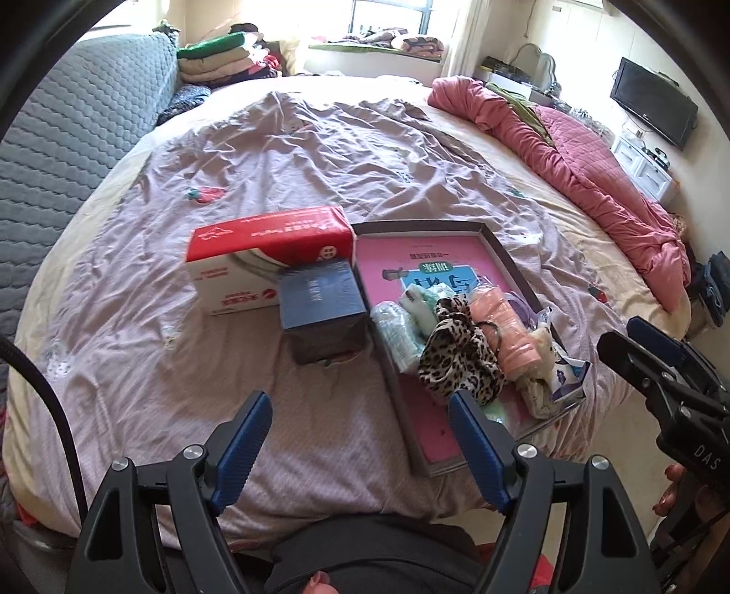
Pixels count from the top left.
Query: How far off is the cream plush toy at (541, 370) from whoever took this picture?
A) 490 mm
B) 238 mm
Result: B
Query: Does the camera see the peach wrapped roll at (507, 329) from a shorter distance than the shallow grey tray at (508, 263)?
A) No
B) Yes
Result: B
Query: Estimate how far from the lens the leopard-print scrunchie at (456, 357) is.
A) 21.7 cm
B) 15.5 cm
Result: A
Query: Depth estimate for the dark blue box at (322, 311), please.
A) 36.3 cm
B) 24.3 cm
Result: B
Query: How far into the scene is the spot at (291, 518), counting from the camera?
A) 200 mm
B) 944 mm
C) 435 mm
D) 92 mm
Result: A
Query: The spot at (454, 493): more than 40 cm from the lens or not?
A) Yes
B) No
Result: B
